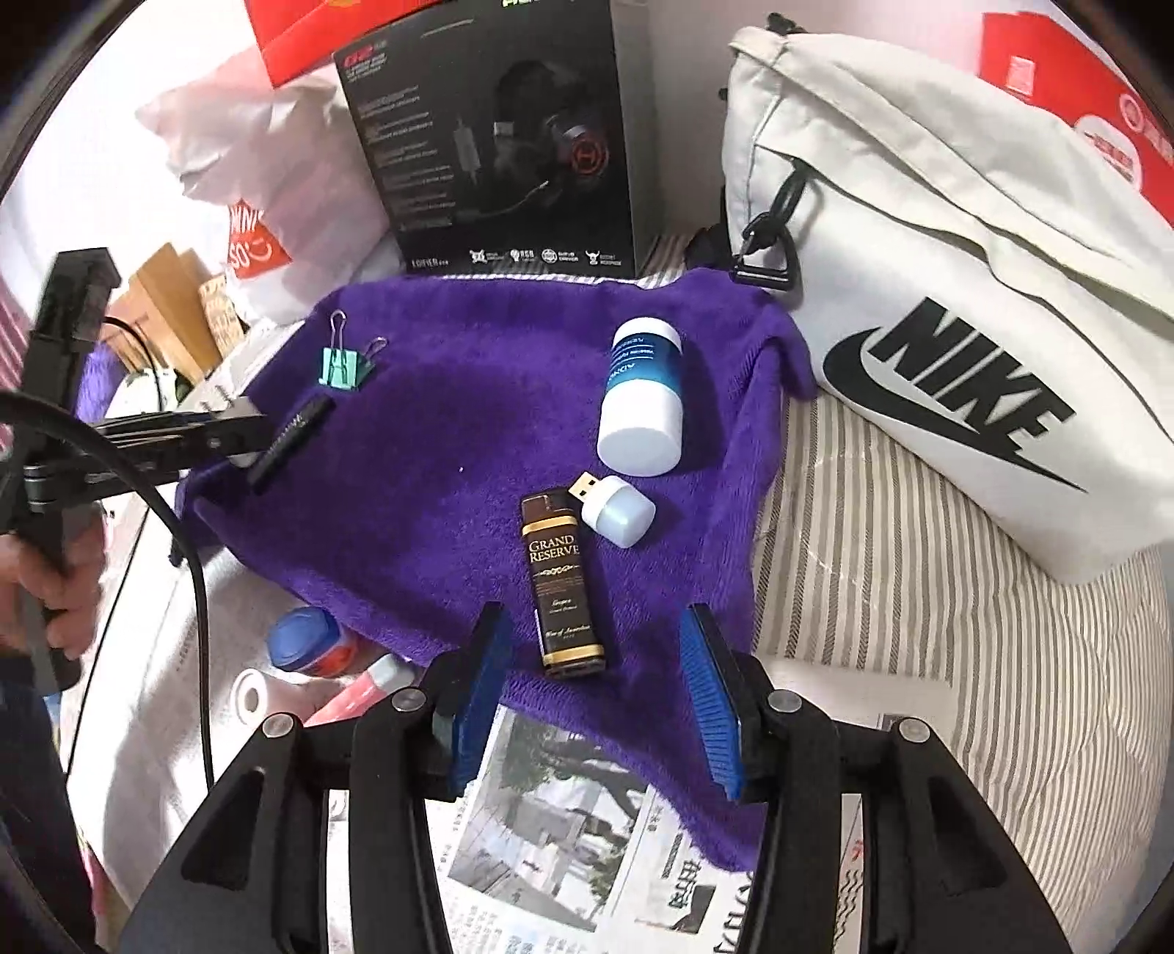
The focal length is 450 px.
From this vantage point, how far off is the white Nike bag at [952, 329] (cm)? I'd say 12.9 centimetres.
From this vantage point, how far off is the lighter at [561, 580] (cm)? I'd say 17.2 centimetres.
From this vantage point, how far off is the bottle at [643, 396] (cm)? I'd say 18.4 centimetres.
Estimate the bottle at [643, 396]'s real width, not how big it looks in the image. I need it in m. I'd put it at 0.034 metres.
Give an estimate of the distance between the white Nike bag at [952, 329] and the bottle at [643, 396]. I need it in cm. Estimated: 13.7 centimetres.
